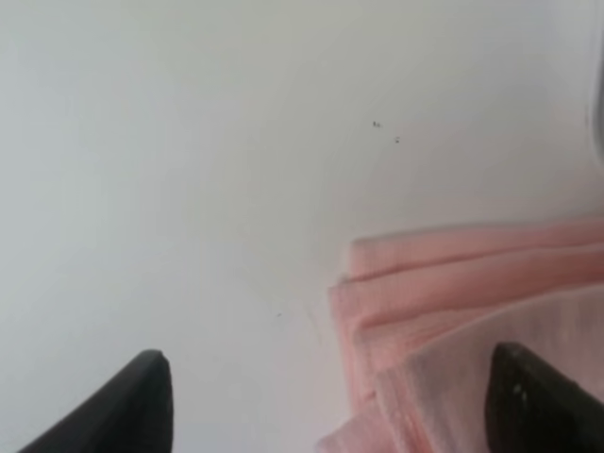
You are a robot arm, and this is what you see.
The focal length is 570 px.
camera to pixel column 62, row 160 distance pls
Its depth is about 190 millimeters.
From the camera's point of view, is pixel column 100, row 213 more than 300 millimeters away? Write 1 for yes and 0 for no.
0
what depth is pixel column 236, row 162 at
Approximately 192 millimeters.
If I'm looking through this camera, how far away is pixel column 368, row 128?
I'd say 191 millimeters.
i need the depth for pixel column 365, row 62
It's roughly 186 millimeters from the lens.
